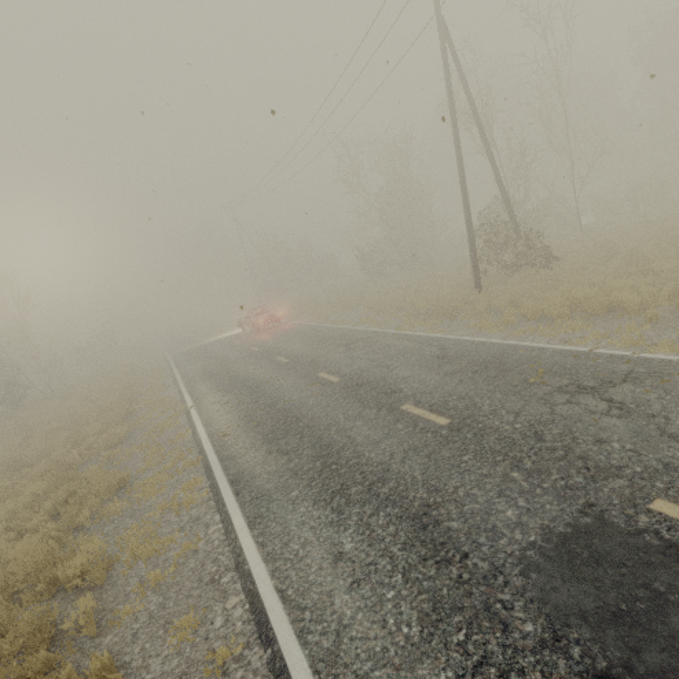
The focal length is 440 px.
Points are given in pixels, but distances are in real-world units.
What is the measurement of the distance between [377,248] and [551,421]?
100 feet

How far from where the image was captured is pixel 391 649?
12.8 ft

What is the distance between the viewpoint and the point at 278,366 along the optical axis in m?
16.3

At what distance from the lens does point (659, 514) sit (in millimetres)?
4046

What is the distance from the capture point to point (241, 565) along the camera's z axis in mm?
6086

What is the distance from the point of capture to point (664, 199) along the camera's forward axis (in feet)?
81.3

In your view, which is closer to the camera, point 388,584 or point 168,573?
point 388,584

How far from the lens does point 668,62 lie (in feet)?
99.8

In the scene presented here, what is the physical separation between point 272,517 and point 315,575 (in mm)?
1724

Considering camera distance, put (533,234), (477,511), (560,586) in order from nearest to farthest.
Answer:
(560,586) → (477,511) → (533,234)

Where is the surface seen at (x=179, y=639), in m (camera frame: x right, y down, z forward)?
(-1.83, 3.48, 5.27)

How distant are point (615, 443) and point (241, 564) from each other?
17.0 ft

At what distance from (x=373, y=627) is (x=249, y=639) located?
153cm

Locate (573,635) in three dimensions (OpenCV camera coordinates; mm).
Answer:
(1860, 2346, 3332)

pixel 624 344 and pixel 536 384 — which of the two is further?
pixel 624 344

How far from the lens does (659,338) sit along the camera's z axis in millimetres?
8284

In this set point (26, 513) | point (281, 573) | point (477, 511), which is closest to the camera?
point (477, 511)

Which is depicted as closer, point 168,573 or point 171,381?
point 168,573

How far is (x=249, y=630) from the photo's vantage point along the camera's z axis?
197 inches

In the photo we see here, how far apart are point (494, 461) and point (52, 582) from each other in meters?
7.16

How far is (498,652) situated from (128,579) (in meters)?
5.75
